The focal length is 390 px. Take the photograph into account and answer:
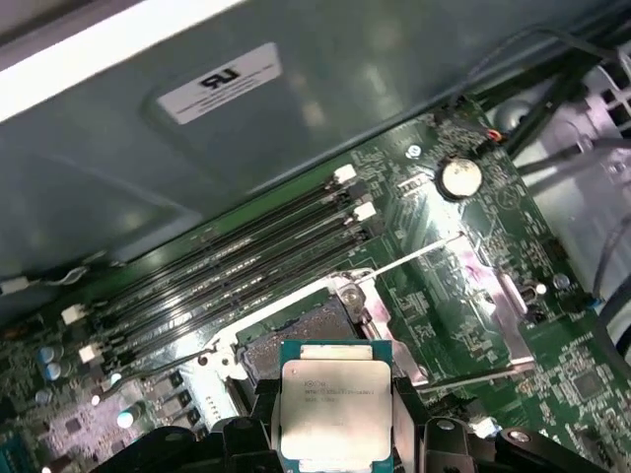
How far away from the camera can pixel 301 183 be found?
0.664ft

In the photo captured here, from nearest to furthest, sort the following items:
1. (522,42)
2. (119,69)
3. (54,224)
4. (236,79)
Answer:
(119,69)
(236,79)
(54,224)
(522,42)

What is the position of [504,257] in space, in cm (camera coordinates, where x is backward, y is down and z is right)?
(-20.1, 0.9, 9.9)

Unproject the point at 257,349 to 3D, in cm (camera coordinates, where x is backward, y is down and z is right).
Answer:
(-19.7, 5.5, -2.8)

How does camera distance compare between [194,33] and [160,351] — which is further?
[160,351]

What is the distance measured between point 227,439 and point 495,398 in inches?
5.92

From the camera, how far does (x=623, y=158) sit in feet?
0.699

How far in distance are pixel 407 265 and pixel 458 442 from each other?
0.110 metres

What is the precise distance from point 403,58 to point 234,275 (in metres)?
0.126

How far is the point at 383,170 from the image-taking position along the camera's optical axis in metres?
0.205

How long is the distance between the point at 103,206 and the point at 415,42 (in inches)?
4.63

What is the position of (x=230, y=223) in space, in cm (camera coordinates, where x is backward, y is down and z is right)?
(-20.2, -0.9, -4.3)

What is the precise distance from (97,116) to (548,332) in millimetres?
216

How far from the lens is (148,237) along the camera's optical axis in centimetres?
19.7

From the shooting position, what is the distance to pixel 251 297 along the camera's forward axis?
0.654 feet

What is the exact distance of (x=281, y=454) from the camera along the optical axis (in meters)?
0.148

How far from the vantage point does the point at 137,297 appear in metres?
0.200

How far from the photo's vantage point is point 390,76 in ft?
0.477

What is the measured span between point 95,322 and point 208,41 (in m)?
0.162

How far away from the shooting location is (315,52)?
0.103 m

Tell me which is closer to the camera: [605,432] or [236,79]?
[236,79]

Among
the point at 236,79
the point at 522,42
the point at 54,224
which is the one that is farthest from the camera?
the point at 522,42

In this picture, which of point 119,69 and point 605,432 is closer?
point 119,69
